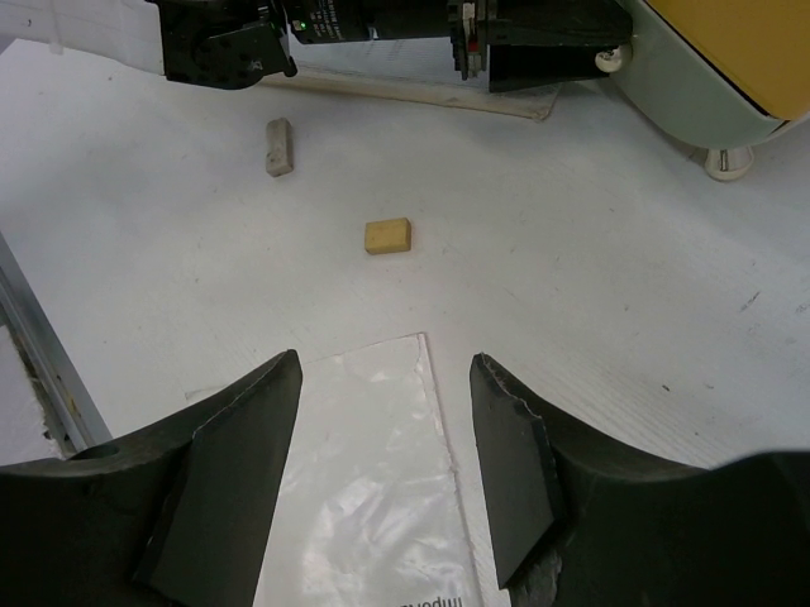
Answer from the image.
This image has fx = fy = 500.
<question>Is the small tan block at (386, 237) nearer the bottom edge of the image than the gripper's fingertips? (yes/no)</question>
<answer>No.</answer>
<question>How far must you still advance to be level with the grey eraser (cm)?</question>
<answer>Looks like 31.6 centimeters.</answer>
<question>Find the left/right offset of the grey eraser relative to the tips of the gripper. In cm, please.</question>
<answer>Maybe 10.6 centimeters left.</answer>
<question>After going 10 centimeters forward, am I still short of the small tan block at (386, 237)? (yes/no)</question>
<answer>Yes</answer>
